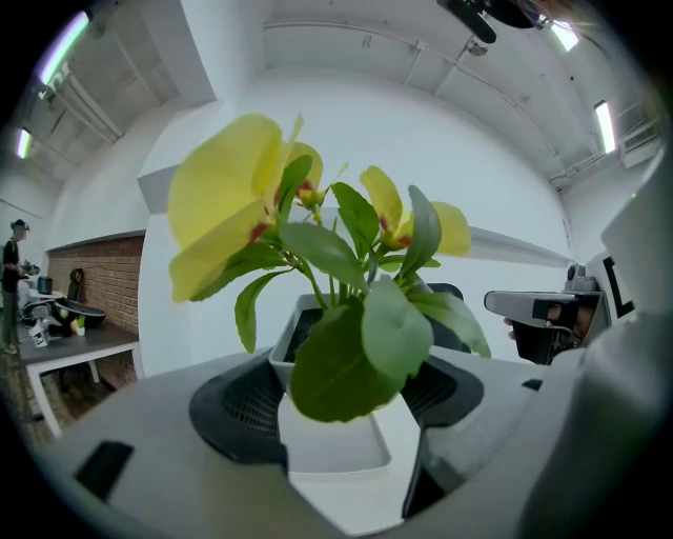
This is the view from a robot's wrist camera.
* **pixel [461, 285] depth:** 886 millimetres
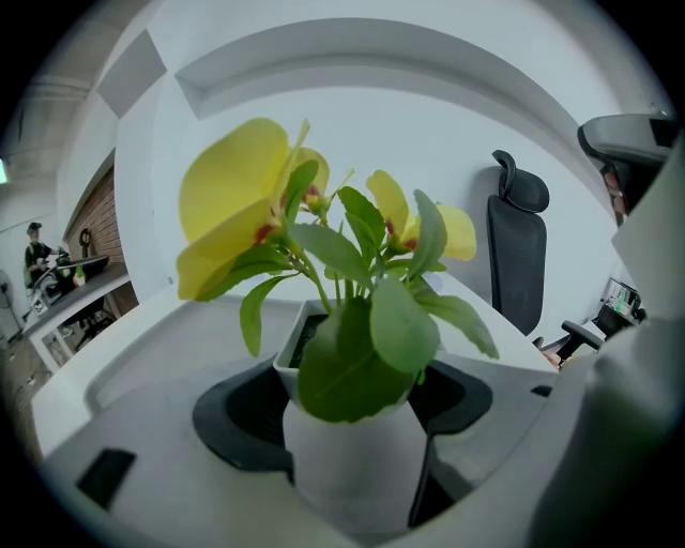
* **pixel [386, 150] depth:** 410 millimetres
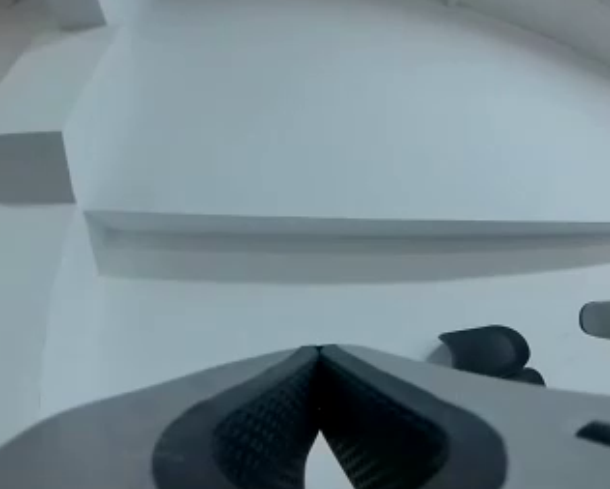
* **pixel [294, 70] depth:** 996 millimetres
